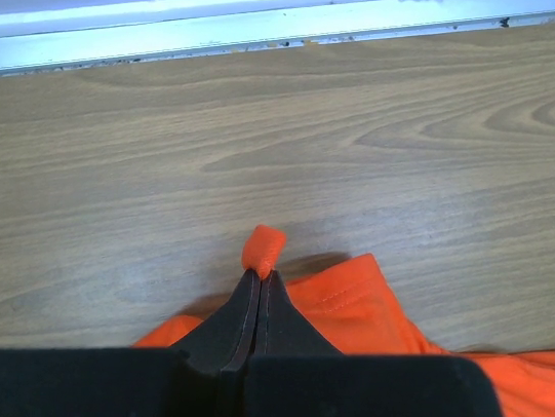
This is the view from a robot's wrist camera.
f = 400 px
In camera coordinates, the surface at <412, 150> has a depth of 10.4 inches.
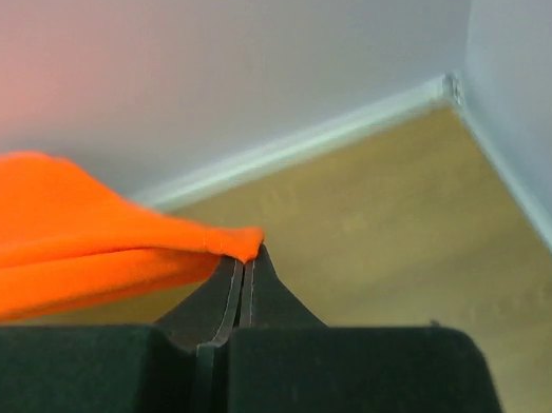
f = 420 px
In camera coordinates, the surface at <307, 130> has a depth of 25.5 inches.
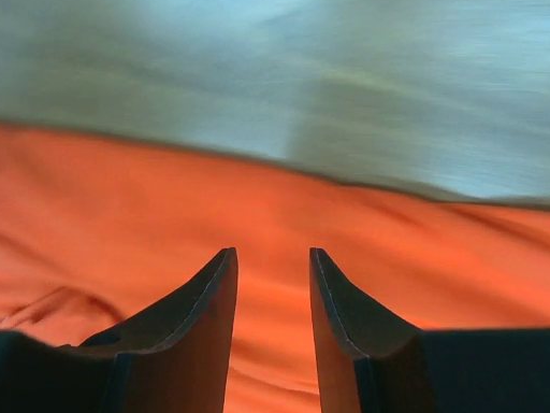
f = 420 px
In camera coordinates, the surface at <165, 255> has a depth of 8.3 inches.
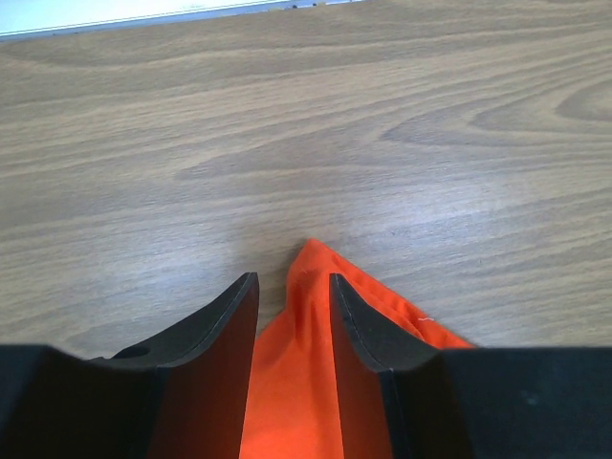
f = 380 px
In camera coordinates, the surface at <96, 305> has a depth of 6.8 inches.
